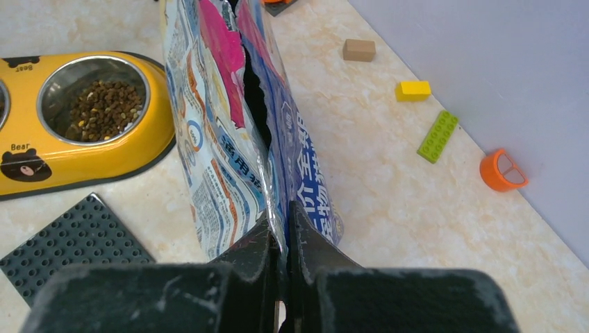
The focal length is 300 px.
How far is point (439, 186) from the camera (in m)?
0.468
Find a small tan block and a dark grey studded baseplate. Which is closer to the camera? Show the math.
Small tan block: at (358, 48), depth ≈ 50.6 cm
Dark grey studded baseplate: at (87, 237), depth ≈ 37.6 cm
Compare the depths: 37.6 < 50.6
Closer to the camera: dark grey studded baseplate
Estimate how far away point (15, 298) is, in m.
0.354
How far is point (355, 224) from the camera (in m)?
0.433
